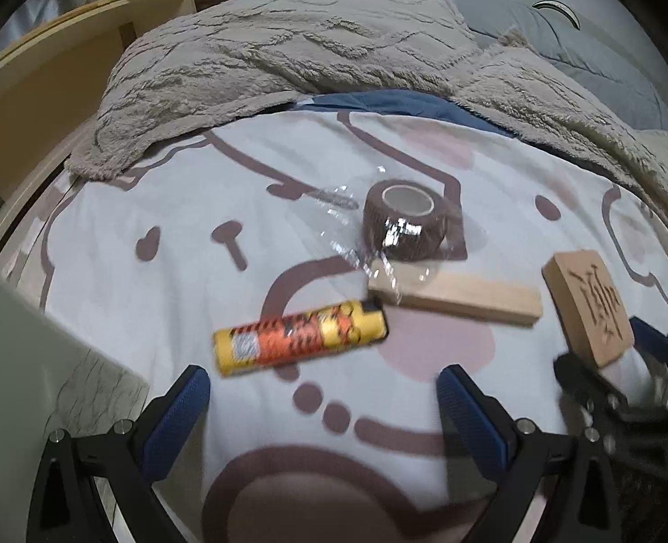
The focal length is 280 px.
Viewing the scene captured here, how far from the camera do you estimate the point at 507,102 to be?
0.224 metres

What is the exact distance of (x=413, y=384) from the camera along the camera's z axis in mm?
110

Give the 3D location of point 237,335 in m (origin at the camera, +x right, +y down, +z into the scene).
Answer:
(-0.042, 0.028, 0.113)

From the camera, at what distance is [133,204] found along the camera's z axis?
178 mm

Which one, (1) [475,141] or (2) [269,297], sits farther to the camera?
(1) [475,141]

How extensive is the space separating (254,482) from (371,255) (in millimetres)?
122

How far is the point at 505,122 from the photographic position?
0.747 feet

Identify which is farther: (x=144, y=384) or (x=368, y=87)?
(x=368, y=87)

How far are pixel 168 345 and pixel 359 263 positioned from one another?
0.108m

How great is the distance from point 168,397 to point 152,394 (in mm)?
45

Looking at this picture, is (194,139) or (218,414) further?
(194,139)

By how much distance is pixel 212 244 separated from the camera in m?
0.153

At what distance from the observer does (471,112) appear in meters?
0.240

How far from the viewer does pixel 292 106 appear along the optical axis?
0.277m

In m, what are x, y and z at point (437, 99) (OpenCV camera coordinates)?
(0.115, -0.192, 0.247)

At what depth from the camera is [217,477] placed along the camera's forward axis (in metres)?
0.084

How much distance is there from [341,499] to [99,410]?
0.104 metres

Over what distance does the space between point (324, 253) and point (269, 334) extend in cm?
5.5

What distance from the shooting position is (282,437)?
0.317 ft

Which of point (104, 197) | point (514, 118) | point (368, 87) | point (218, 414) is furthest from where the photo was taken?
point (368, 87)

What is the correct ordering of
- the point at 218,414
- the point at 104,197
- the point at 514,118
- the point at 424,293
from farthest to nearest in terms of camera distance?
the point at 514,118 > the point at 104,197 > the point at 424,293 > the point at 218,414

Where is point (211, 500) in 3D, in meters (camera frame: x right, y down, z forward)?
(-0.051, 0.095, 0.077)

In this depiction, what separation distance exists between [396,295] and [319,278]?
4.0 cm
